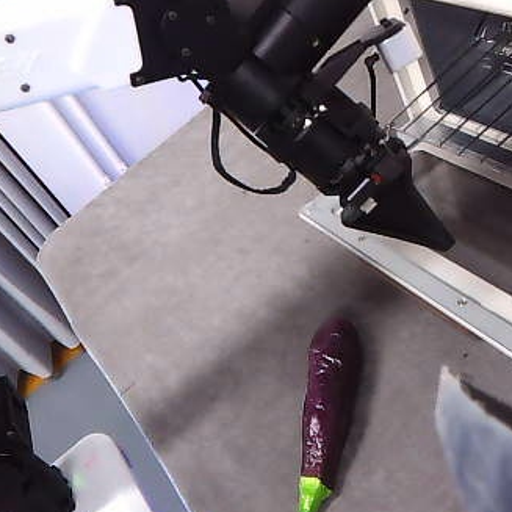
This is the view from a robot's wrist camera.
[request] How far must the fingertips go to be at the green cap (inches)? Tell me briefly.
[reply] Distance from the fingertips to the green cap: 17.2 in.
